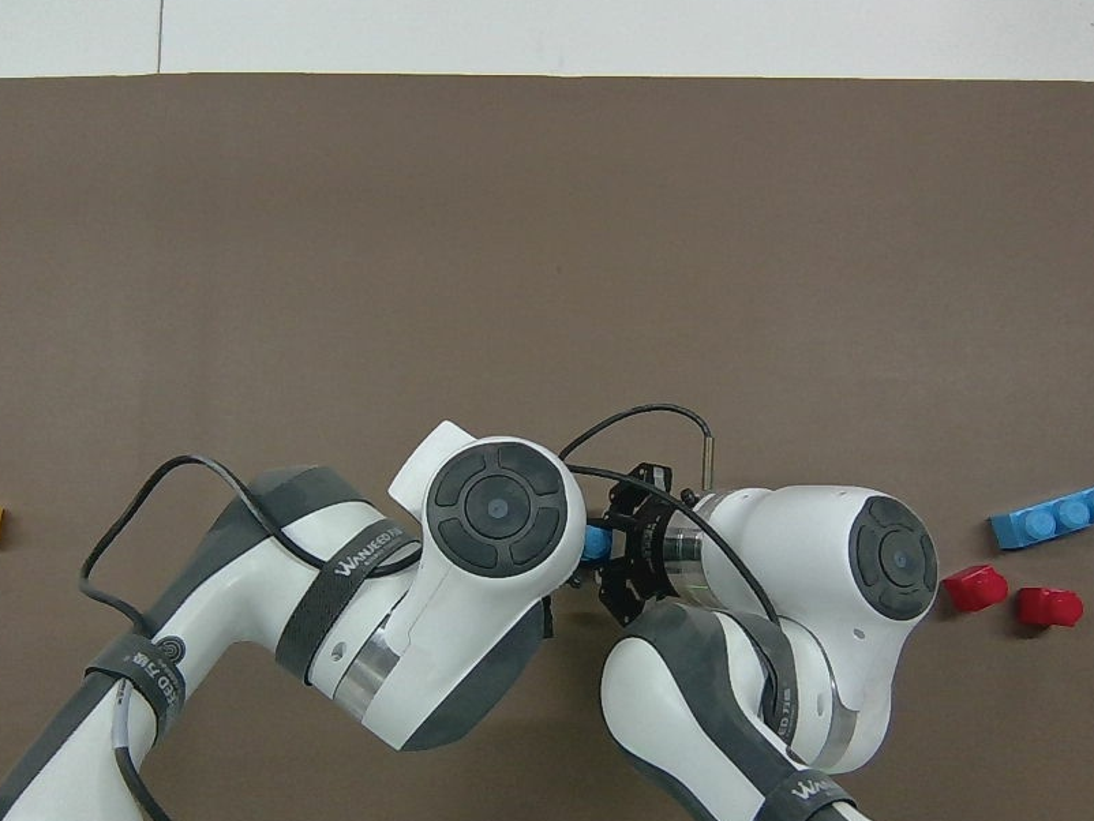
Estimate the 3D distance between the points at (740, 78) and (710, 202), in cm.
12.6
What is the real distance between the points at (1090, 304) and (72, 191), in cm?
96.6
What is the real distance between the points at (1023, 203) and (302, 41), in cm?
71.0
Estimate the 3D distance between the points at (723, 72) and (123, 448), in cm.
66.5
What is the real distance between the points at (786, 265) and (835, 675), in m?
0.47
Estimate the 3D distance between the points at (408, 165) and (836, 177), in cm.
40.8
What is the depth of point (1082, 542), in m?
0.85
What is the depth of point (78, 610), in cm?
84.2
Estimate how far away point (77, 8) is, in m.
0.91
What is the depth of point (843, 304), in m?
0.88
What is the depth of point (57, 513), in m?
0.85
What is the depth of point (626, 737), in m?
0.52
